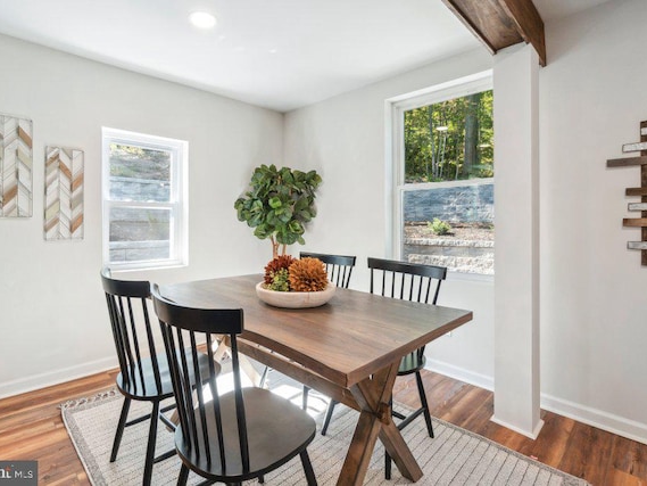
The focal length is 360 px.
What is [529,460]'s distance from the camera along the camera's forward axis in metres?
1.84

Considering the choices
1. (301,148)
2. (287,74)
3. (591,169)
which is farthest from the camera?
(301,148)

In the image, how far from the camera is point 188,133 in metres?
3.41

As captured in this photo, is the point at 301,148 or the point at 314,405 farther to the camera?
the point at 301,148

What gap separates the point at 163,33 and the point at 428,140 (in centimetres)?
214

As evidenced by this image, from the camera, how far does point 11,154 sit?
8.26 feet

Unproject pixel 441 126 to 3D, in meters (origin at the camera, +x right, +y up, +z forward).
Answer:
(0.97, 0.95, 3.00)

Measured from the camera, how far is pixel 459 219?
113 inches

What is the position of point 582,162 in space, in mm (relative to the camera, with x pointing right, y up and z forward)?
(1556, 484, 2186)

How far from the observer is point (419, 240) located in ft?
10.3

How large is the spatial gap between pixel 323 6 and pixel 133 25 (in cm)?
125

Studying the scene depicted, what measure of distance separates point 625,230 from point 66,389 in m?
3.78

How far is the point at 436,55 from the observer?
109 inches

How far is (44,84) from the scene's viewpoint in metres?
2.64

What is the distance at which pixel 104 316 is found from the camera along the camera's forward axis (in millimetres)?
2964

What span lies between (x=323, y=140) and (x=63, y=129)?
222cm

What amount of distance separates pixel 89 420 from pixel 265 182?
2.30 m

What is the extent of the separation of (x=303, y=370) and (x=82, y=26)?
2583mm

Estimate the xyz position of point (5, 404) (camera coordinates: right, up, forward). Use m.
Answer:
(-2.11, -1.07, 2.41)

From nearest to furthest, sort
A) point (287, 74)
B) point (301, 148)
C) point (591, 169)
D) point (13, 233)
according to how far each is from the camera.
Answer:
point (591, 169)
point (13, 233)
point (287, 74)
point (301, 148)

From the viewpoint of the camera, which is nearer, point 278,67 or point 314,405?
point 314,405

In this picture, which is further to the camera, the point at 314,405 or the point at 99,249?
the point at 99,249

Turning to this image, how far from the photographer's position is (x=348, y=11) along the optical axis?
2229 millimetres
